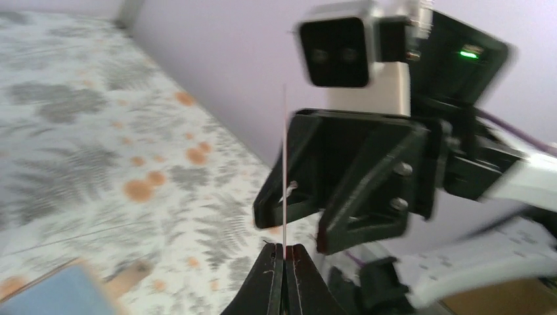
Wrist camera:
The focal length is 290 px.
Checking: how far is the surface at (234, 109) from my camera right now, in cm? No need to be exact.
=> 73 cm.
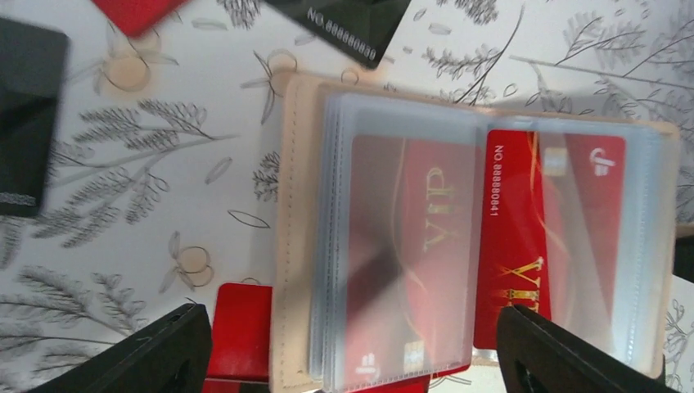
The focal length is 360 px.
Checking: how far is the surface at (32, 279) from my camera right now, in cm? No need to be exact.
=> 10 cm.
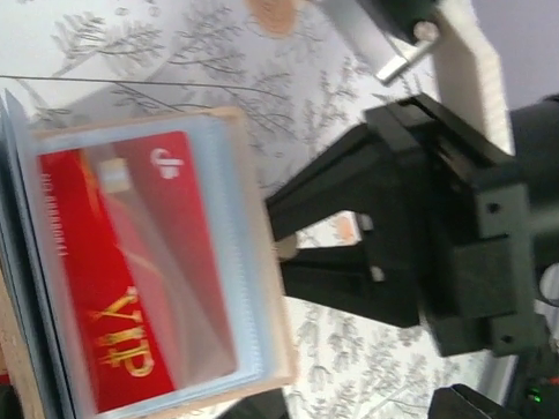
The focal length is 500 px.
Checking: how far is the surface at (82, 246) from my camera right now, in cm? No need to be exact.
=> 14 cm.
